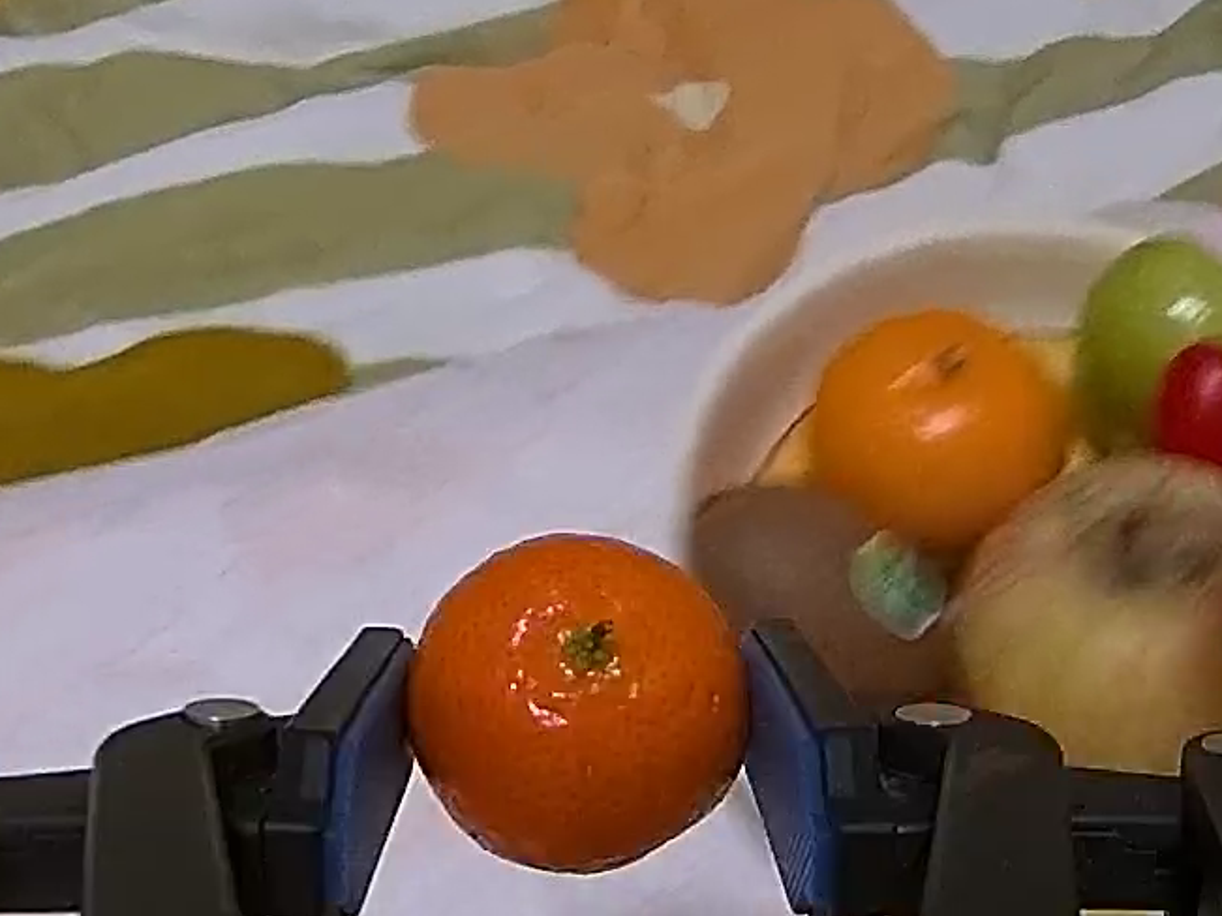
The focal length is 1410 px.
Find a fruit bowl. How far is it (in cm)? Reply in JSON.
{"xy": [768, 353], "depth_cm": 33.6}
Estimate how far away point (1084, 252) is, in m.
0.358
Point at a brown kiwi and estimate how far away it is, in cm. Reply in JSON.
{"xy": [794, 571], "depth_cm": 27.3}
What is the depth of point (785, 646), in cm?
14.0
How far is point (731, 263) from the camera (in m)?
0.657
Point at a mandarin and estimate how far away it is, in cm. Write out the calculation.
Location: (580, 699)
Edge pixels: (436, 790), (722, 608)
Span in the image = √((722 − 436)² + (790 − 608)²) = 339 px
Physical span ≈ 3.5 cm
Distance = focal length × physical span / span in the image = 1410 × 3.5 / 339 = 14.6 cm
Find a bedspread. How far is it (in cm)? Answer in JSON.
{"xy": [158, 89], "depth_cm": 72.5}
